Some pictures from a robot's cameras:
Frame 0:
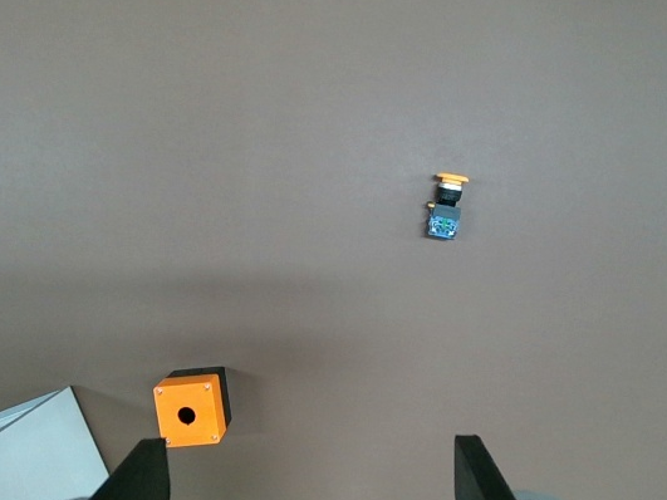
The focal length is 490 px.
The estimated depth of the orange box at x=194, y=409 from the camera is 22.8 in.
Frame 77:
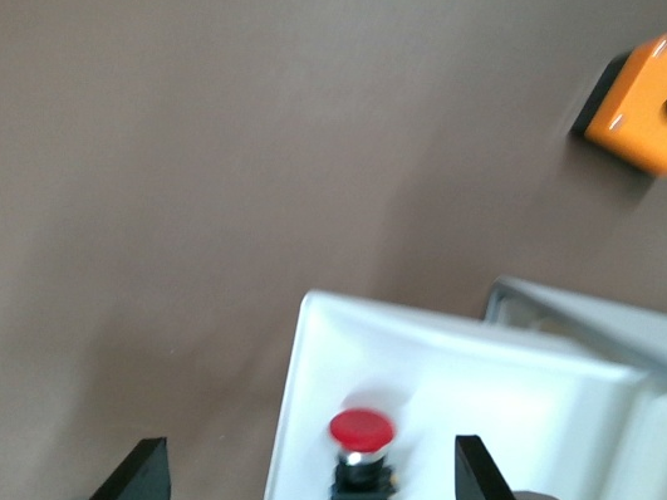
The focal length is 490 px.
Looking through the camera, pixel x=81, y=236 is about 16.8 in away.
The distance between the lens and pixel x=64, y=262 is 17.0 in.
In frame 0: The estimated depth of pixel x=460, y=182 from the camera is 22.6 in.
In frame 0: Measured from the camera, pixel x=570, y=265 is 23.8 in away.
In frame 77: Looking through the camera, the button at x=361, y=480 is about 10.8 in away.
